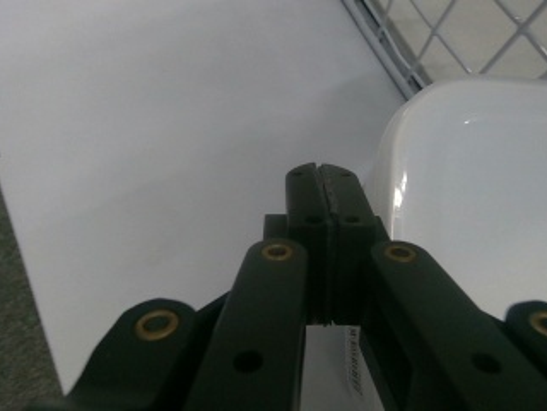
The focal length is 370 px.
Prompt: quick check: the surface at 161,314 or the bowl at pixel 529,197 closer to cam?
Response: The surface at 161,314.

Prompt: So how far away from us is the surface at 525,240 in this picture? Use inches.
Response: 5.9 inches.

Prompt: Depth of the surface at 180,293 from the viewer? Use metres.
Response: 0.141 metres.

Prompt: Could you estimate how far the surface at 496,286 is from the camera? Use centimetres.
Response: 14.5 centimetres.

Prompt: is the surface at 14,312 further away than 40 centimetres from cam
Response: Yes.

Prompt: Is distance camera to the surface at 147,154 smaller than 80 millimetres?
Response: No.

